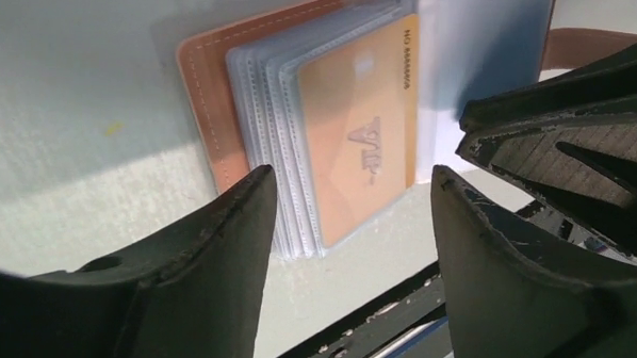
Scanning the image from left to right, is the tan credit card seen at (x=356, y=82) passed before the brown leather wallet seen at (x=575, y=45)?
Yes
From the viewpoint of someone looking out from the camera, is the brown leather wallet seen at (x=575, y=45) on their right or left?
Right
